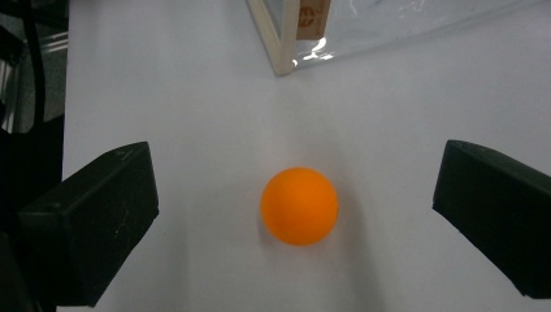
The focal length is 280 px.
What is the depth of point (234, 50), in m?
0.211
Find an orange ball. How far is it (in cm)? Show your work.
Position in the image: (300, 207)
Edges: (260, 206), (338, 206)
Size in pixels = 338 - 260 = 78 px
Real size ≈ 3.8 cm
Distance from the camera = focal length * real size / size in pixels = 280 * 3.8 / 78 = 13.6 cm
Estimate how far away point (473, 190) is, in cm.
7.2
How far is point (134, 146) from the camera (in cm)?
8.3
